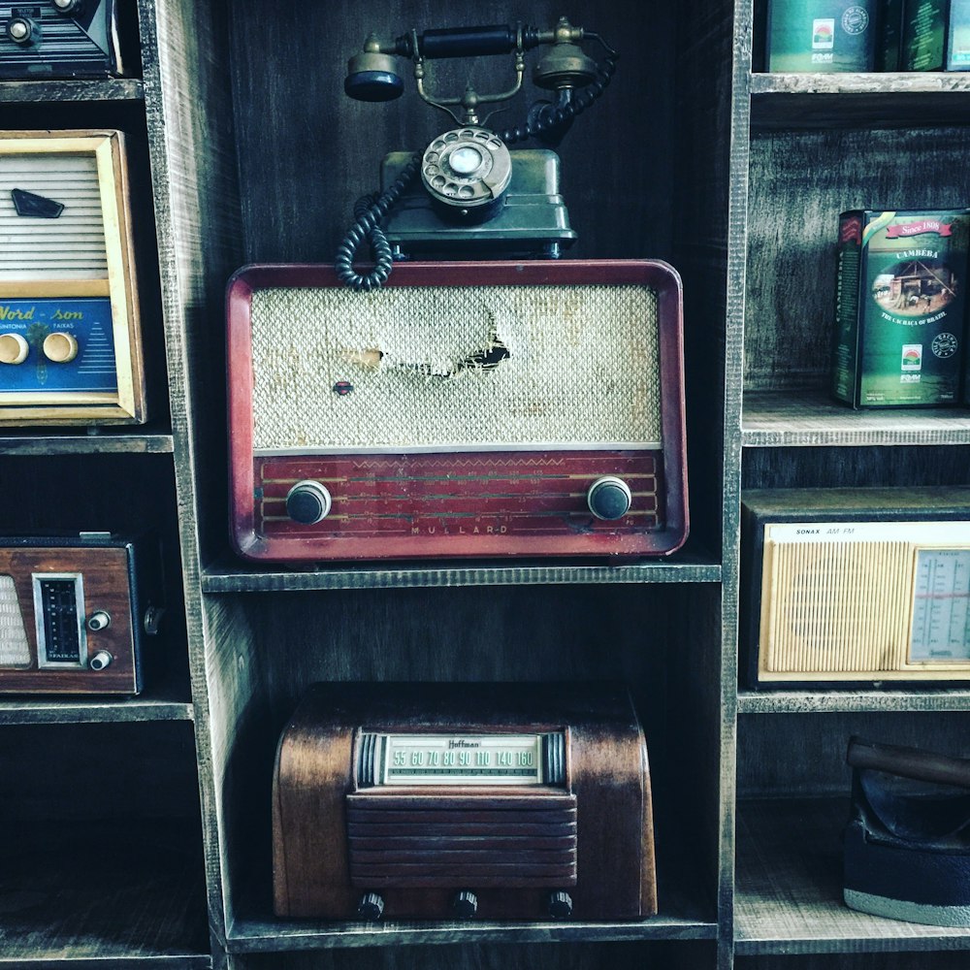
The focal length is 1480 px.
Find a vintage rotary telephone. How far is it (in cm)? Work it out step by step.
Location: (472, 151)
Edge pixels: (360, 289), (573, 27)
Size in the image = sqrt((573 - 360)**2 + (289 - 27)**2) = 338 px
True size ~ 31.4 cm
Depth = focal length * true size / size in the image = 1480 * 31.4 / 338 = 137.5 cm
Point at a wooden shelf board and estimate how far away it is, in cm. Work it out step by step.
Location: (455, 573)
Edge pixels: (203, 577), (719, 569)
Size in the image = sqrt((719 - 203)**2 + (577 - 569)**2) = 516 px
True size ~ 47.4 cm
Depth = focal length * true size / size in the image = 1480 * 47.4 / 516 = 136.0 cm
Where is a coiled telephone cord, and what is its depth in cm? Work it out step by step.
Location: (386, 199)
Edge pixels: (334, 263), (619, 55)
Size in the image = sqrt((619 - 334)**2 + (263 - 55)**2) = 353 px
True size ~ 32.6 cm
Depth = focal length * true size / size in the image = 1480 * 32.6 / 353 = 136.7 cm
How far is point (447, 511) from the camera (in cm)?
135.4
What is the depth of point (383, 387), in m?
1.341
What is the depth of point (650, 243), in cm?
156.7
